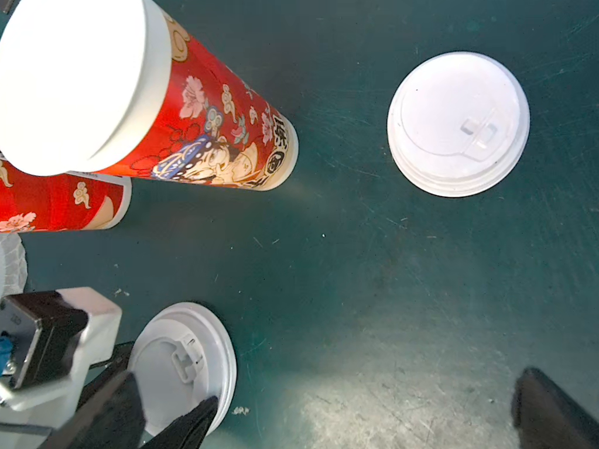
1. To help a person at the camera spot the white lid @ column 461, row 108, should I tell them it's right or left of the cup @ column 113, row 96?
right
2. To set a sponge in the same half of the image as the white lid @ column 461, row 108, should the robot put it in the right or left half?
right
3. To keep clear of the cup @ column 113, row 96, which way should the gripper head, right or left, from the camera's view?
right
